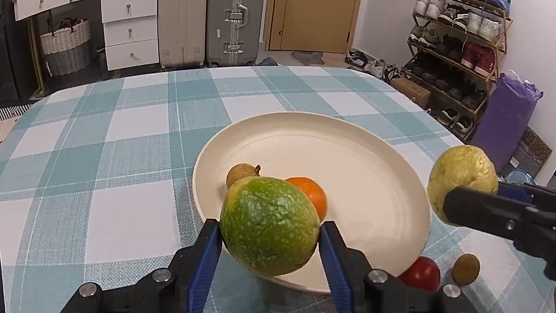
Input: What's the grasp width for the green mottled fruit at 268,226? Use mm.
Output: 45 mm.
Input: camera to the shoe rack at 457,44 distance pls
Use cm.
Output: 134.9 cm.
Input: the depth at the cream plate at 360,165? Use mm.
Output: 251 mm.
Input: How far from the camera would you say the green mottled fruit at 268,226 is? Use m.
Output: 0.103 m.
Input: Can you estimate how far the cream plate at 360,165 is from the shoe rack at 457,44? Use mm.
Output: 1865 mm.
